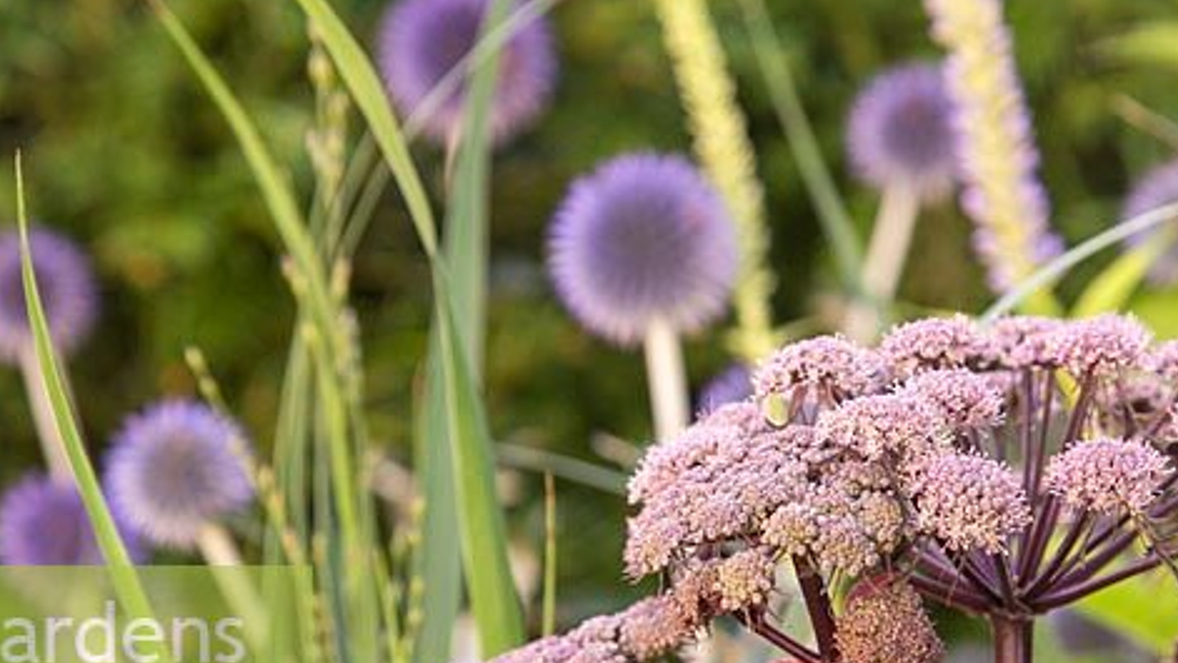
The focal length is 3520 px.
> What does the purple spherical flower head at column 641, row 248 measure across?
4.7 centimeters.
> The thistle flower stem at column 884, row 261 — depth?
95.6 centimeters.
